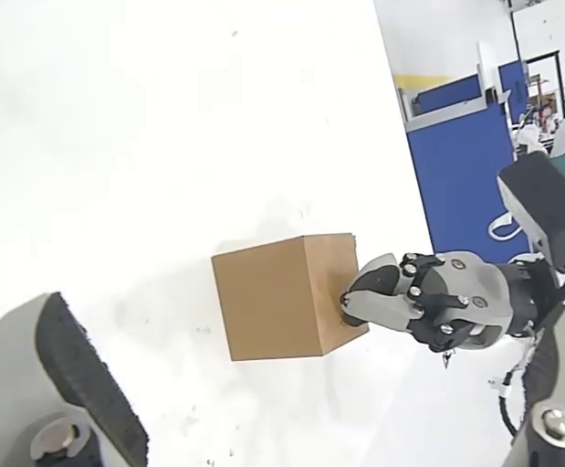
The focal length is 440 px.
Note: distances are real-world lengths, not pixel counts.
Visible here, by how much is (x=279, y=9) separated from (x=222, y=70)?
0.484 feet

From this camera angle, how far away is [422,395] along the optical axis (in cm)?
262.4

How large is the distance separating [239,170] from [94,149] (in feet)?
0.425

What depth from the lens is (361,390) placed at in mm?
482

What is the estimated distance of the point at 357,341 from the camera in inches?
19.55

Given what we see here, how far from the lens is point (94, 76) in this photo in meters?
0.280

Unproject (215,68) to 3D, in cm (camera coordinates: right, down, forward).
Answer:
(-5.2, -13.1, 37.9)

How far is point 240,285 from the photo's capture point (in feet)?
1.037

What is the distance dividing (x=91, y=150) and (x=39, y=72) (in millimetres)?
44

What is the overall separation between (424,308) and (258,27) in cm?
31.3

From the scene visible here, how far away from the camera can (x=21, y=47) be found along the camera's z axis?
9.69 inches

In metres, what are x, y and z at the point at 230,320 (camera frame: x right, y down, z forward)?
(-0.038, 0.063, 0.322)

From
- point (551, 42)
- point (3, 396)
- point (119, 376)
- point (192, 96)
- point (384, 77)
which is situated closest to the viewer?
point (3, 396)

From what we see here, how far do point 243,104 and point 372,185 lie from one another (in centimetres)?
27.2

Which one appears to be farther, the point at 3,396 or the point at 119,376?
the point at 119,376

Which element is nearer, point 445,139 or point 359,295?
point 359,295

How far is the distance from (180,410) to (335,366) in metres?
0.209

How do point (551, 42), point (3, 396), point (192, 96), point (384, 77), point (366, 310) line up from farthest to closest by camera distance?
point (551, 42), point (384, 77), point (192, 96), point (366, 310), point (3, 396)

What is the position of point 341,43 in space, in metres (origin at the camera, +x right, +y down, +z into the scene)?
(0.080, -0.250, 0.609)

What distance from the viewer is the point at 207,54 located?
37.3 cm

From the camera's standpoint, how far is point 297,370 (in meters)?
0.391

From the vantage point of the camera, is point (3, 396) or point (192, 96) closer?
point (3, 396)

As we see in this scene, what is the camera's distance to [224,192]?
357 millimetres
